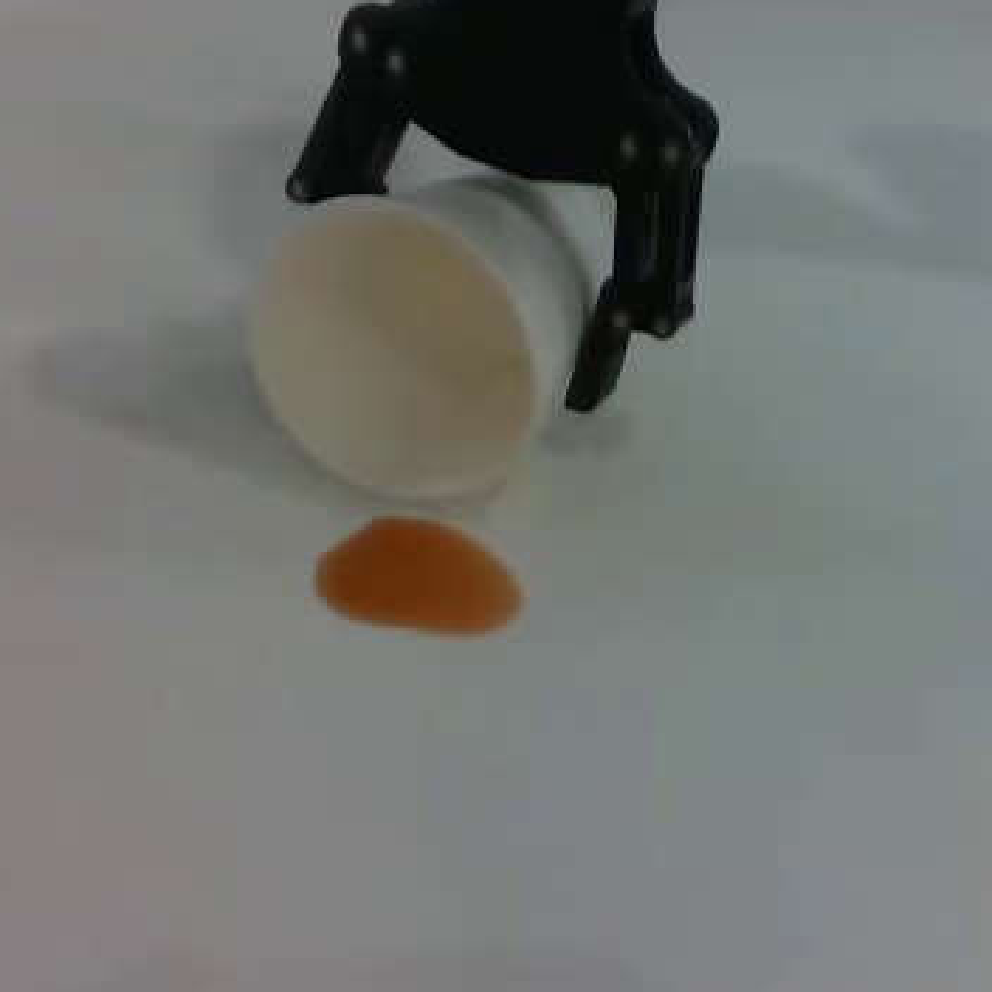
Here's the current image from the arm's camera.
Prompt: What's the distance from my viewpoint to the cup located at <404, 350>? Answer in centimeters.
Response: 40 centimeters.

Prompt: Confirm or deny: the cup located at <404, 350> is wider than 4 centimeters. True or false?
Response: True.

